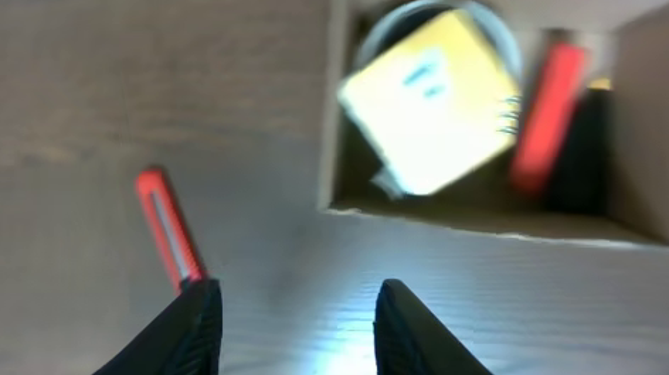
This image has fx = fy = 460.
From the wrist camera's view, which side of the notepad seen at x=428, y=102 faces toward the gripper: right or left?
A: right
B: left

B: left

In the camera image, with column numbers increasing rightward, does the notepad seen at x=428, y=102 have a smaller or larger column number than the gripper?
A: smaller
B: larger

B: larger

